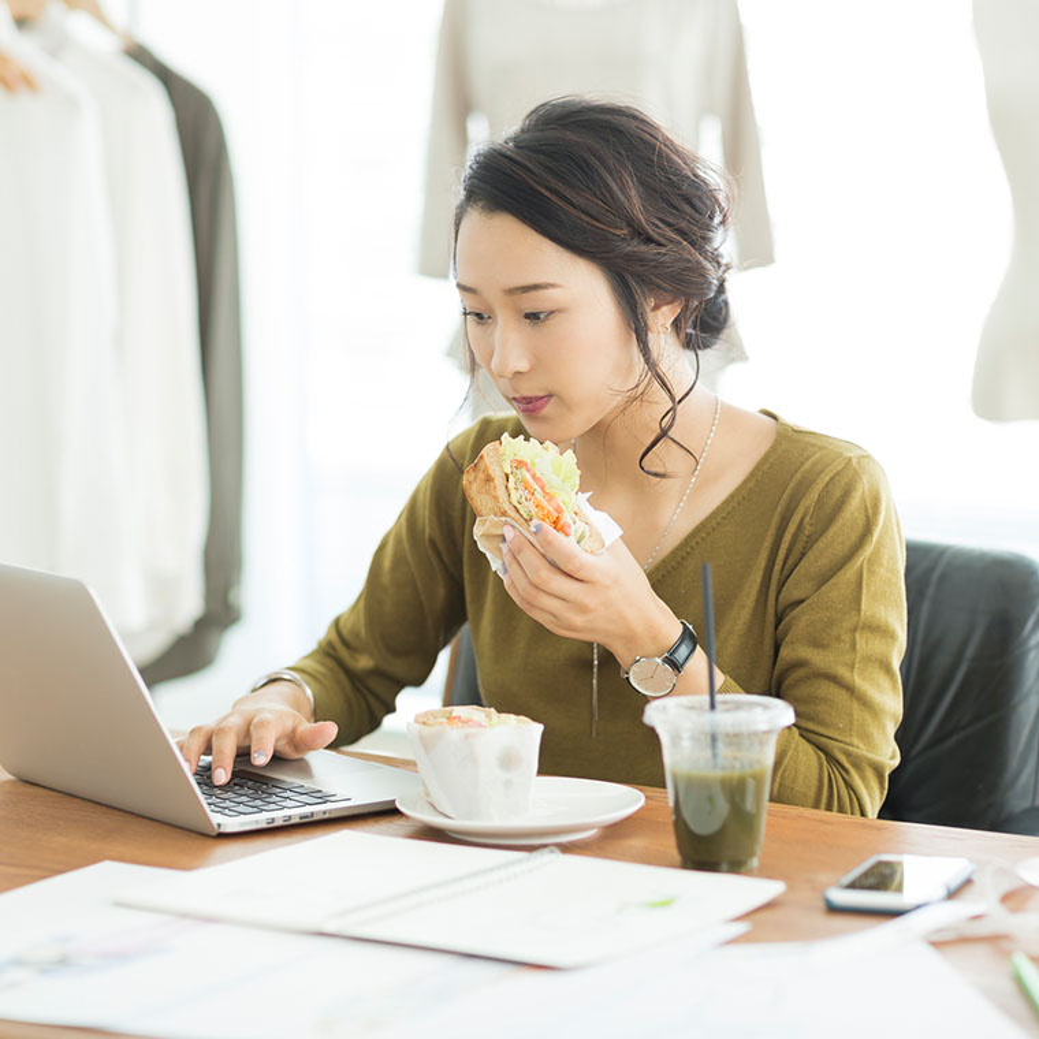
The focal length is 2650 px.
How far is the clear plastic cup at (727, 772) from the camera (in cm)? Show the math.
Edge pixels: (724, 694), (724, 873)
Real size parallel to the image plane: about 12.2 cm
Size in the image = 873 - 694 = 179 px
Distance = focal length * real size / size in the image = 2650 * 12.2 / 179 = 180.6 cm
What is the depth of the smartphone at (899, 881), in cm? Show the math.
Edge pixels: (828, 887), (962, 887)
Real size parallel to the image plane: about 9.0 cm
Size in the image = 962 - 828 = 134 px
Distance = focal length * real size / size in the image = 2650 * 9.0 / 134 = 178.0 cm
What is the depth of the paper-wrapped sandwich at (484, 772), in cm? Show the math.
Edge pixels: (410, 736), (542, 736)
Real size parallel to the image plane: about 9.5 cm
Size in the image = 542 - 410 = 132 px
Distance = focal length * real size / size in the image = 2650 * 9.5 / 132 = 190.7 cm
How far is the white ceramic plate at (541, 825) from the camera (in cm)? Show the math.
Edge pixels: (406, 817), (645, 795)
Real size parallel to the image plane: about 17.4 cm
Size in the image = sqrt((645 - 406)^2 + (817 - 795)^2) = 240 px
Distance = focal length * real size / size in the image = 2650 * 17.4 / 240 = 192.1 cm
